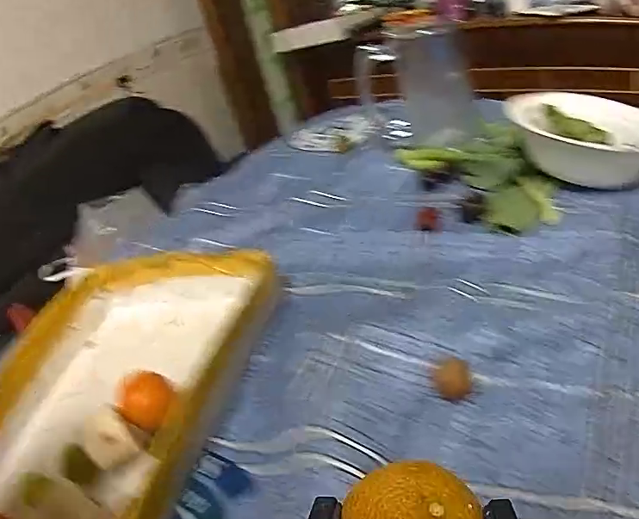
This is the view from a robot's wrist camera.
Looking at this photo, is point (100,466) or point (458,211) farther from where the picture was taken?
point (458,211)

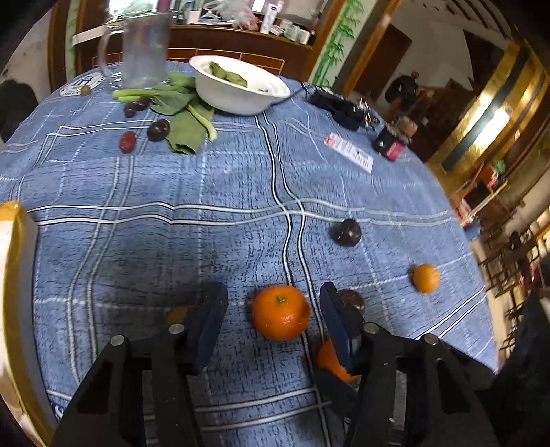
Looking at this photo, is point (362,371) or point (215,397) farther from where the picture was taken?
point (215,397)

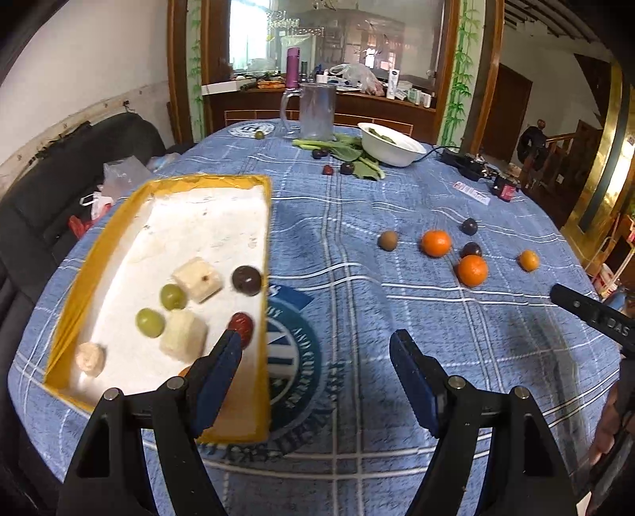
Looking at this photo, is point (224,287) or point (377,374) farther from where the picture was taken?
point (224,287)

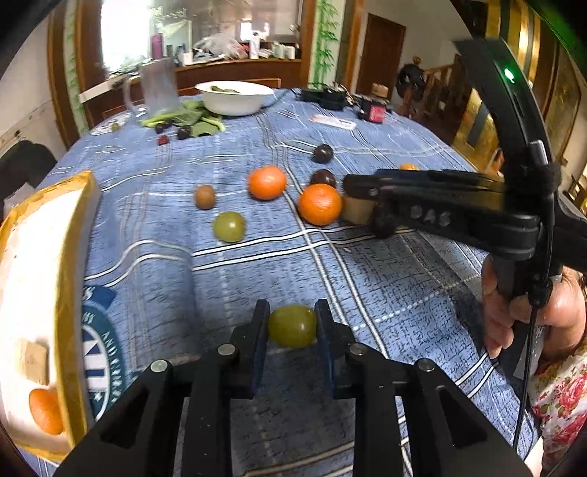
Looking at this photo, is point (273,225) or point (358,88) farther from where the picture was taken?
point (358,88)

